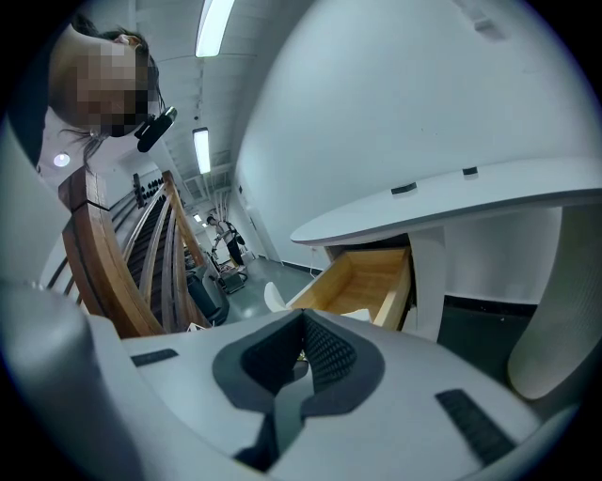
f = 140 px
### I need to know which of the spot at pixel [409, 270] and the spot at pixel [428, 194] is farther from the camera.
the spot at pixel [409, 270]

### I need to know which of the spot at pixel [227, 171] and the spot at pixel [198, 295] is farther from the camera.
the spot at pixel [227, 171]

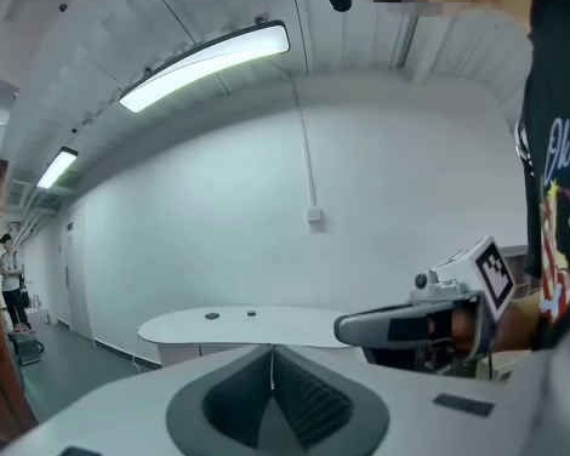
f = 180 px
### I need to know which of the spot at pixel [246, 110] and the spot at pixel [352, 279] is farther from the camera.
the spot at pixel [246, 110]

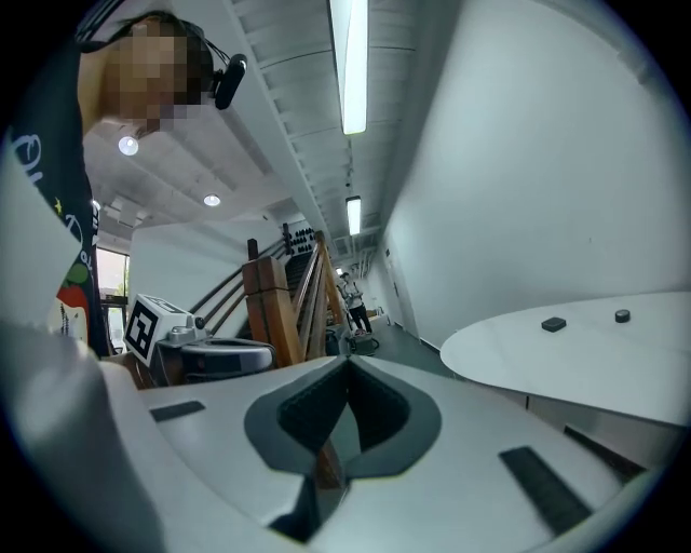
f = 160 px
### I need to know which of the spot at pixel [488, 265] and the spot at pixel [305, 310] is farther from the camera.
the spot at pixel [305, 310]

